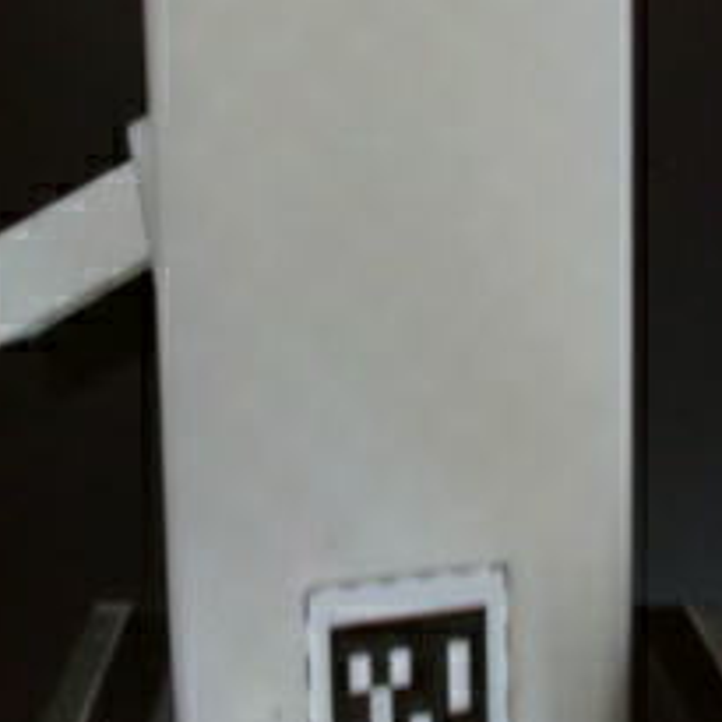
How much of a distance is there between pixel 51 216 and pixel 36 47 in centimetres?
5.2

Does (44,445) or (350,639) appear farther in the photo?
(44,445)

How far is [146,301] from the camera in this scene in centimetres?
23.2

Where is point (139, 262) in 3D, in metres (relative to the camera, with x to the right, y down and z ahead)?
(-0.080, -0.020, 0.203)

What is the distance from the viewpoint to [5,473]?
0.234 metres

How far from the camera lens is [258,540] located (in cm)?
6.8

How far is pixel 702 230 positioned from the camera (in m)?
0.242

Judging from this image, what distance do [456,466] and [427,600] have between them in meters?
0.010

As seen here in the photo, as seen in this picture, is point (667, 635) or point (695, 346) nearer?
point (667, 635)

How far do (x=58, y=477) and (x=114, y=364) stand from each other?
0.036 meters

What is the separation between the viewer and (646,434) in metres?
0.246

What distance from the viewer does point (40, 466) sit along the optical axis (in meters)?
0.235

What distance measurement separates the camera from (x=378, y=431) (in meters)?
0.068

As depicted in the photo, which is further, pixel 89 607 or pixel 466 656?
pixel 89 607

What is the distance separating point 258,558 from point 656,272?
228 millimetres

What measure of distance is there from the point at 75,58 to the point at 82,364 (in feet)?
0.228

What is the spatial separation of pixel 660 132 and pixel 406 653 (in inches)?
8.80

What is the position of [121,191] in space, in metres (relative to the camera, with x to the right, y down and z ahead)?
(-0.085, -0.034, 0.200)

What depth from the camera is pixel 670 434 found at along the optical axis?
0.810 feet

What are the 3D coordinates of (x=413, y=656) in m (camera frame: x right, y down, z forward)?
(0.007, 0.021, 0.069)

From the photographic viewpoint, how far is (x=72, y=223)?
0.200 meters
